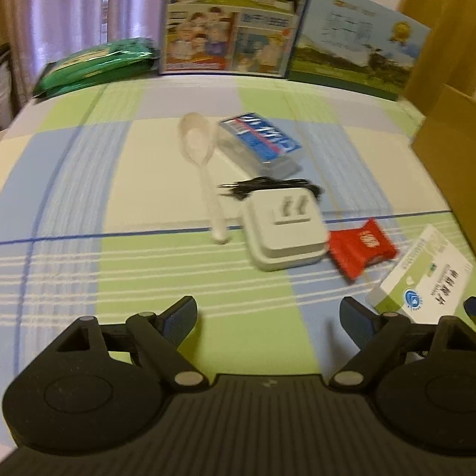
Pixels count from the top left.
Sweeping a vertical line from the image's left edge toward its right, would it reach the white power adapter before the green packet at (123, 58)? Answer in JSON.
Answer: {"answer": "no"}
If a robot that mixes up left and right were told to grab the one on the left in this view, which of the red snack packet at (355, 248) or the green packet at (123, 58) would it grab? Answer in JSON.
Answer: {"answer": "the red snack packet"}
